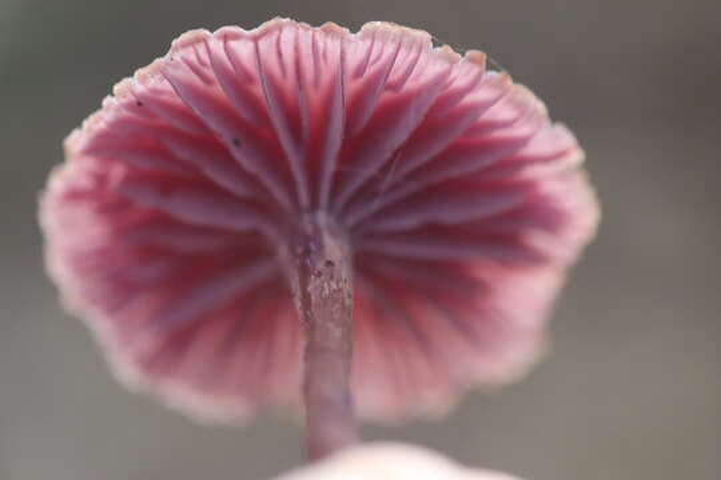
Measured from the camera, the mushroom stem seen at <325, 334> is 0.080 meters away.
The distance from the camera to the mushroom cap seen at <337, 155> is 0.079 meters.
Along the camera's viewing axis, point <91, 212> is 0.086 meters out.
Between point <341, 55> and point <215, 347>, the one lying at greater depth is point <215, 347>.
